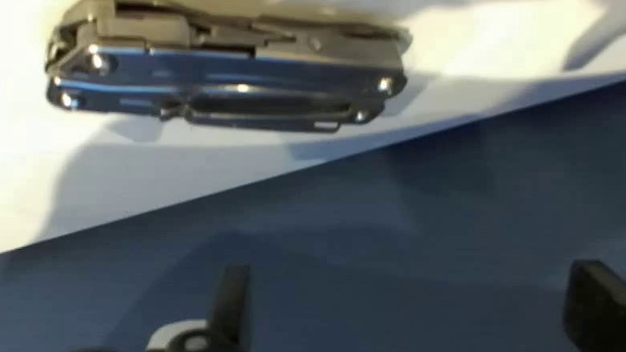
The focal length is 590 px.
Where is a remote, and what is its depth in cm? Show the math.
Position in the image: (232, 75)
Edges: (47, 47), (406, 77)
Size in the image = √((406 - 47)² + (77 - 47)²) = 360 px
Real size ≈ 9.6 cm
Depth = focal length × real size / size in the image = 590 × 9.6 / 360 = 15.7 cm
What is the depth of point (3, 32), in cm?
15.1
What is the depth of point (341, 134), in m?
0.226
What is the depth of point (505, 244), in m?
0.221
